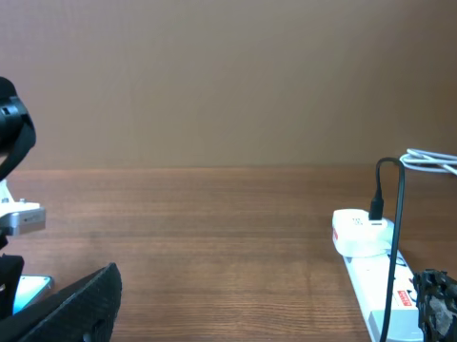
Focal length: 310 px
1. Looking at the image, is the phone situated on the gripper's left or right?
left
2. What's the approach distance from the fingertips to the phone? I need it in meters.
0.178 meters
